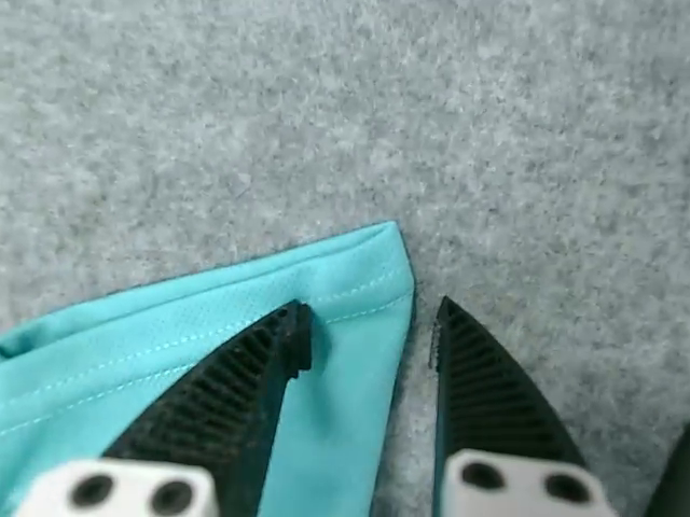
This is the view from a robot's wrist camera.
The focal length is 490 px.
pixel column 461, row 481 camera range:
7.5 cm
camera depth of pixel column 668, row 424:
13.1 cm
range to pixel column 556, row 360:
12.8 cm
